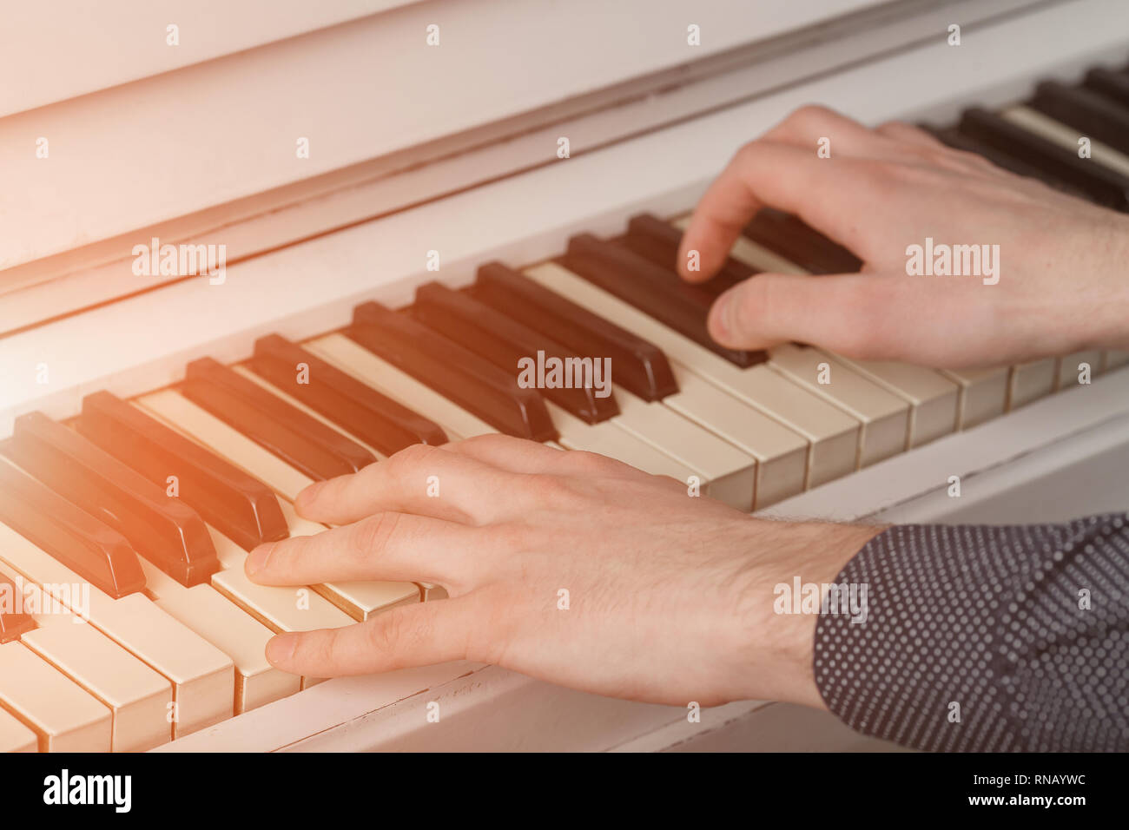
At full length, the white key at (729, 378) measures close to 137 mm.
